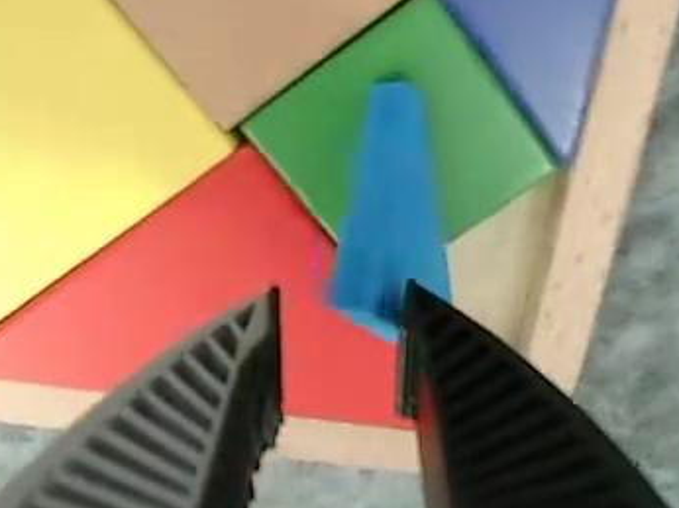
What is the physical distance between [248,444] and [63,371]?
5.9cm

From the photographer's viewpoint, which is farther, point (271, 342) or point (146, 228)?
point (146, 228)

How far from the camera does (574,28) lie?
12.2 cm

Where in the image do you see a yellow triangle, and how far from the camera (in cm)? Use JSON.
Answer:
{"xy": [12, 89], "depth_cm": 12.7}

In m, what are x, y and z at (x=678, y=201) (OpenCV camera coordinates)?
(0.054, -0.008, 0.142)

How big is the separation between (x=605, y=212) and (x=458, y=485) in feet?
0.201

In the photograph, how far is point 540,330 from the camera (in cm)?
14.8

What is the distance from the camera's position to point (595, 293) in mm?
144

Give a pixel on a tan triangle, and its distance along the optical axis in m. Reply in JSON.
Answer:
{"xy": [226, 30], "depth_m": 0.122}

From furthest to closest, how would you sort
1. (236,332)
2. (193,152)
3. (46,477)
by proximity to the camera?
(193,152)
(236,332)
(46,477)

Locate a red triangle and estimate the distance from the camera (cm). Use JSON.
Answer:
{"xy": [179, 291], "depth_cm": 14.4}

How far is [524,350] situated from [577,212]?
1.08 inches

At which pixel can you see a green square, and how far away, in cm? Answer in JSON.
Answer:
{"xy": [485, 128], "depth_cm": 12.8}

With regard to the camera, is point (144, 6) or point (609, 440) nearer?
point (609, 440)

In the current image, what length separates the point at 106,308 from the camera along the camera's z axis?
145 mm

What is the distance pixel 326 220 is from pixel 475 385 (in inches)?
1.63

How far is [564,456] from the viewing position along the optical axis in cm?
9.2

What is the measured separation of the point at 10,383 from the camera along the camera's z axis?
152 millimetres

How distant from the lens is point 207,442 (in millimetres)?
94

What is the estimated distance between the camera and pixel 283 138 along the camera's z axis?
12.9 cm

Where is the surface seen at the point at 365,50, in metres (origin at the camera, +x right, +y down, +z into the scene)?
(0.004, -0.029, 0.123)
